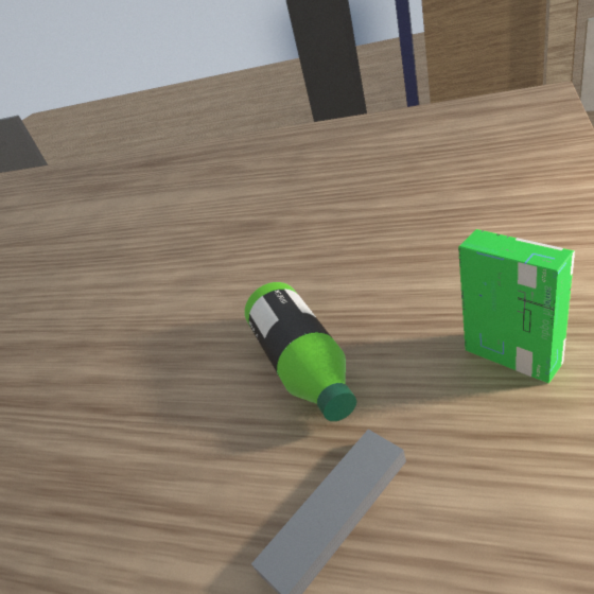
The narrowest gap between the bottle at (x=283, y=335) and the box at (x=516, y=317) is 11 centimetres.
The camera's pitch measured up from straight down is 53°.
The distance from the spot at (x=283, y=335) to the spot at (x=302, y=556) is 18 centimetres.
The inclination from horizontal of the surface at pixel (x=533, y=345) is 90°.
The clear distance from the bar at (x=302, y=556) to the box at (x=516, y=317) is 12 centimetres.
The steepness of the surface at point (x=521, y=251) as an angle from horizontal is 0°.
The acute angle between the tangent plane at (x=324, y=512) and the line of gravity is 90°.
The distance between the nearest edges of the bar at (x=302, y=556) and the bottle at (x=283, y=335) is 2 centimetres.
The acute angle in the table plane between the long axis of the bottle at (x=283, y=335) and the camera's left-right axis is 67°.
